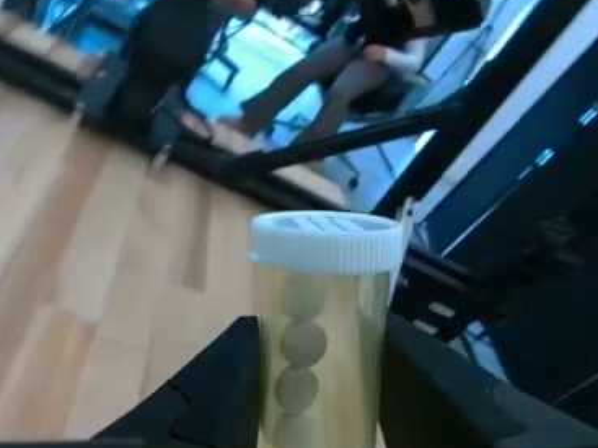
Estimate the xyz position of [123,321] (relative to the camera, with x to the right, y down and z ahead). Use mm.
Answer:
(-143, 79, 417)

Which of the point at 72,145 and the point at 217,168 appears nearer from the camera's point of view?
the point at 72,145

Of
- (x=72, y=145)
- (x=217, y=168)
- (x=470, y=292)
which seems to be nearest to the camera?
(x=72, y=145)

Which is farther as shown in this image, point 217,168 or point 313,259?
point 217,168

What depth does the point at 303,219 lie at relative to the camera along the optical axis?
0.099 m

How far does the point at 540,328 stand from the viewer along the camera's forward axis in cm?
252.0

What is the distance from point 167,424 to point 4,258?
0.399m

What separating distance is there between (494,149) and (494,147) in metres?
0.014

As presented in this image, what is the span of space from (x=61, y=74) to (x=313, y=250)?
0.641 m

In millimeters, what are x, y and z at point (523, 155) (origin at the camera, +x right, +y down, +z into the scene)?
(1263, -383, 3081)

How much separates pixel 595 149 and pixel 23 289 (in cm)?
288.1

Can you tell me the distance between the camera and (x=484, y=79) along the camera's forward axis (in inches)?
25.11

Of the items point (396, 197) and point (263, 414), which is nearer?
point (263, 414)

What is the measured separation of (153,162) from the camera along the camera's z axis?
0.634 m

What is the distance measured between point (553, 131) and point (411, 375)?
3.253 m

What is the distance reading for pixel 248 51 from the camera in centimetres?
331.3

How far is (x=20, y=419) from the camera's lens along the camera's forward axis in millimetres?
309

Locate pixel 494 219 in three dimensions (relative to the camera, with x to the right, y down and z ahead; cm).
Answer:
(109.0, -2.4, 303.5)

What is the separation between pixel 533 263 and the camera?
795mm

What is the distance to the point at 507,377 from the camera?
2.530 metres

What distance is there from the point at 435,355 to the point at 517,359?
2723 mm

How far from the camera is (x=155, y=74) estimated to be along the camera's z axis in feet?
1.994

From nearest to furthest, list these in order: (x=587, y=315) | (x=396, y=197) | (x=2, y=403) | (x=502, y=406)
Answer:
1. (x=502, y=406)
2. (x=2, y=403)
3. (x=396, y=197)
4. (x=587, y=315)
